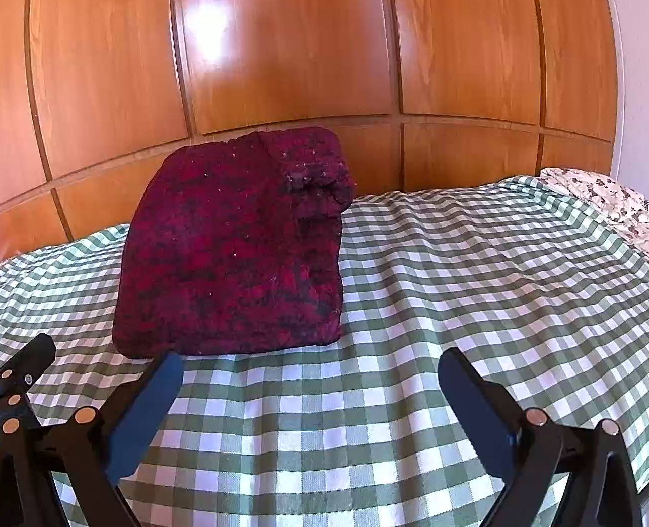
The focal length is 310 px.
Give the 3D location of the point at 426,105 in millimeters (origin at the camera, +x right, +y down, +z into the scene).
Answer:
(223, -340, 588)

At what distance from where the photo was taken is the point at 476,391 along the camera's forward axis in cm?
8.0

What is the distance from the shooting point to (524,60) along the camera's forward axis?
1.788ft

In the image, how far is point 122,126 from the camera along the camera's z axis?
52.6 cm

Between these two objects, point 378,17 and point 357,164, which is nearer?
point 378,17

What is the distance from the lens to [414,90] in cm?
56.5

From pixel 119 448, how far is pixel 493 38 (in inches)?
34.40

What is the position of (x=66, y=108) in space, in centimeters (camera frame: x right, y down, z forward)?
(-59.0, -36.5, 46.6)

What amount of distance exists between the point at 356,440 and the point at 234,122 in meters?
0.57

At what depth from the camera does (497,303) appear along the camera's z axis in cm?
29.4

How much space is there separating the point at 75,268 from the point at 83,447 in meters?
0.51

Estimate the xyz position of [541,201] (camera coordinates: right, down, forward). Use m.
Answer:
(0.454, -0.131, 0.527)

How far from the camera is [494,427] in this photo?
67mm

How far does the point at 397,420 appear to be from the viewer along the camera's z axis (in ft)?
0.63

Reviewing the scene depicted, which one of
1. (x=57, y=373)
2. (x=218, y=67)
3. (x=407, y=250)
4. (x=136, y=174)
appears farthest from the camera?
(x=136, y=174)

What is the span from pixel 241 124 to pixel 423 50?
40.9 cm

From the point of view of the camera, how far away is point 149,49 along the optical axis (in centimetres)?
44.7

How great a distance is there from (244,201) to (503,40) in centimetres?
74.8

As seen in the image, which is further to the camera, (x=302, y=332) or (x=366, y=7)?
(x=366, y=7)

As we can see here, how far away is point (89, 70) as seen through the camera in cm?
43.6

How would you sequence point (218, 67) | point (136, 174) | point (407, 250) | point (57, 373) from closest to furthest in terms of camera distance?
point (57, 373)
point (407, 250)
point (218, 67)
point (136, 174)

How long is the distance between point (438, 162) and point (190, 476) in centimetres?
73.4

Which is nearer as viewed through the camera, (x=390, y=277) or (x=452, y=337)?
(x=452, y=337)
